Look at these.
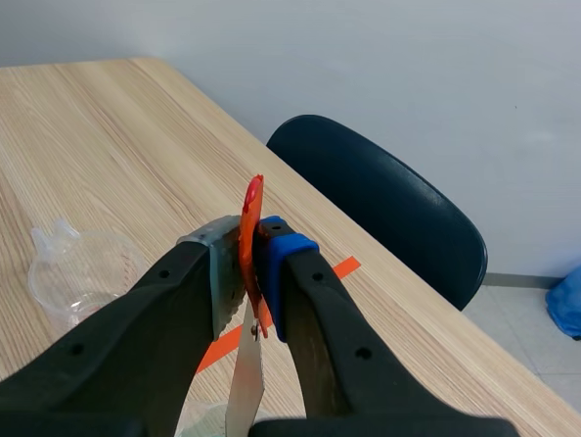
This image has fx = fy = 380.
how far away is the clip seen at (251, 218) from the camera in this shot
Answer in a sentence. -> The clip seen at (251, 218) has a depth from the camera of 0.12 m.
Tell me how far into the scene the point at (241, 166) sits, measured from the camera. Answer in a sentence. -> The camera sees the point at (241, 166) at a depth of 0.64 m.
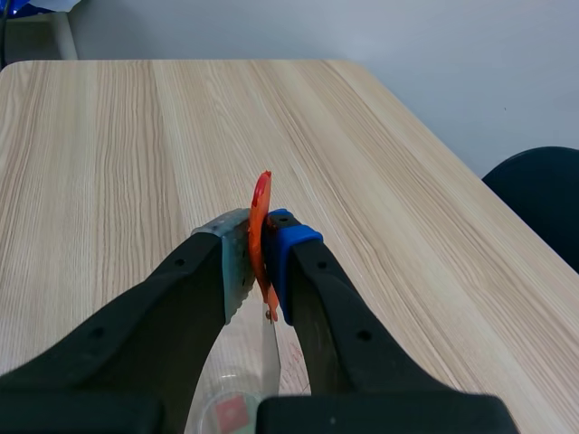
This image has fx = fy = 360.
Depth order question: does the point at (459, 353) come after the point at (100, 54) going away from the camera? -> No
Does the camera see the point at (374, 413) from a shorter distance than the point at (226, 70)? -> Yes
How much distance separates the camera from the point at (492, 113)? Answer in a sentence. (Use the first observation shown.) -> The camera is separated from the point at (492, 113) by 1.05 m.
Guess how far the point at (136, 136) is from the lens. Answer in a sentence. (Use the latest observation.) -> The point at (136, 136) has a depth from the camera of 0.43 m.
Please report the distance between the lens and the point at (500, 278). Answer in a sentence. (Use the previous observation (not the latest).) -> The distance from the camera to the point at (500, 278) is 1.66 m.
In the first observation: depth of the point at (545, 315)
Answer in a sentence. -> The distance between the lens and the point at (545, 315) is 1.67 m.
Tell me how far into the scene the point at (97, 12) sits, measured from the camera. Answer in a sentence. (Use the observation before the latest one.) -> Looking through the camera, the point at (97, 12) is about 0.76 m away.
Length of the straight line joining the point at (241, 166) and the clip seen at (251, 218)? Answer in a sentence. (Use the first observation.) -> The point at (241, 166) and the clip seen at (251, 218) are 0.54 m apart.
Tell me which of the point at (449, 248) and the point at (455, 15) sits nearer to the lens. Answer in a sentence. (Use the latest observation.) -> Of the point at (449, 248) and the point at (455, 15), the shallower in depth is the point at (449, 248).
